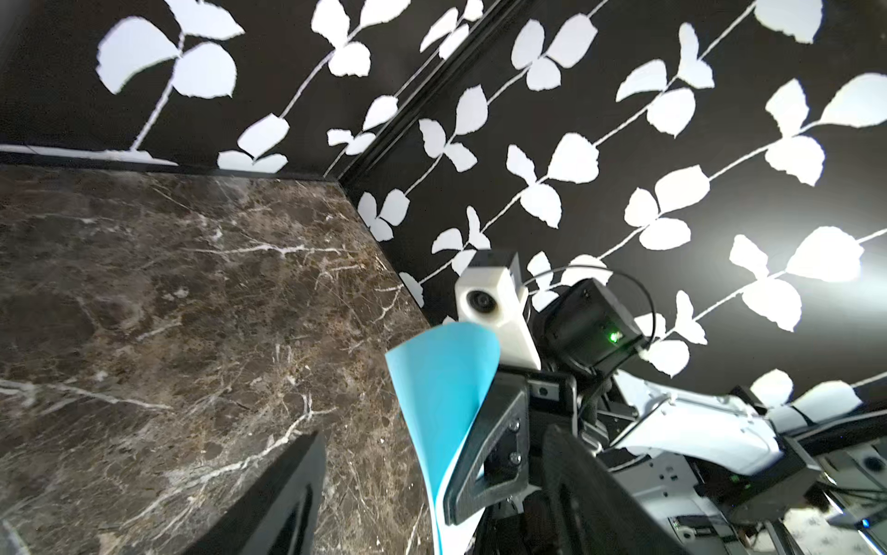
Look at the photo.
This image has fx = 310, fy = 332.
**If the marble at (x=208, y=307) were pushed sideways toward the image's middle, would it go right or left?**
right

**From the camera's perspective, if the gripper moves sideways to knock the marble at (x=208, y=307) aside, is the gripper side closest to the marble at (x=208, y=307) its left or right?**
left

